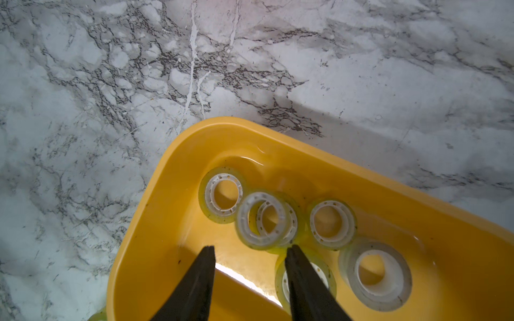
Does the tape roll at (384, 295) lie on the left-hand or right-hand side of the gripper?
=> right
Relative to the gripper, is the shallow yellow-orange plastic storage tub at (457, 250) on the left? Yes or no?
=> no
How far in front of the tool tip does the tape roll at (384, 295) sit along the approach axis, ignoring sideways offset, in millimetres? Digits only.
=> 18
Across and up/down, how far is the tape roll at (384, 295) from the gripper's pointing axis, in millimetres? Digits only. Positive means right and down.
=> [102, 64]
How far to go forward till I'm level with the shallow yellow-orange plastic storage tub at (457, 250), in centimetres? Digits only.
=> 3.0
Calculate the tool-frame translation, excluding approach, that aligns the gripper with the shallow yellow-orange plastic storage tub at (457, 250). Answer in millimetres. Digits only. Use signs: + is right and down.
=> [153, 30]
